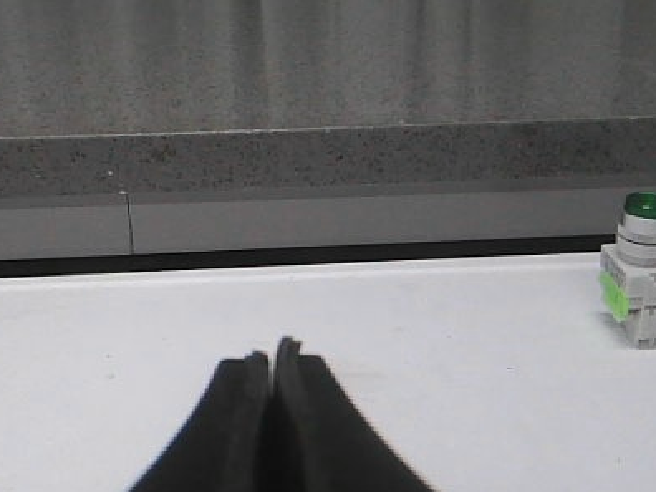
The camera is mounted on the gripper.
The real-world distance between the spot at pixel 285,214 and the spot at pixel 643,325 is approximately 22 cm.
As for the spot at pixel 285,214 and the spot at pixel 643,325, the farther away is the spot at pixel 285,214.
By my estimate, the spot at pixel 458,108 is 53 cm from the camera.
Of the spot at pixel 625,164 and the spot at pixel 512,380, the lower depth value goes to the spot at pixel 512,380.
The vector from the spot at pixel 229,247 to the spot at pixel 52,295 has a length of 12 cm.
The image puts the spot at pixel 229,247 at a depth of 54 cm.
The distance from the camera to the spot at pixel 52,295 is 50 cm.
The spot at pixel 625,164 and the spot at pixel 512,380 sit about 18 cm from each other.
